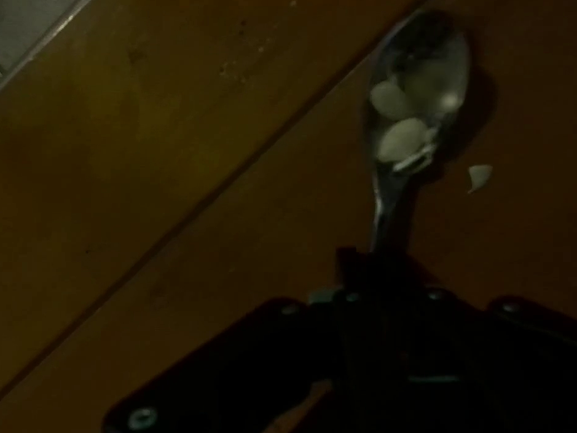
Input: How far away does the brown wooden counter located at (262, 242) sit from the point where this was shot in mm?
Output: About 173 mm
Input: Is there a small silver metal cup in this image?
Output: No
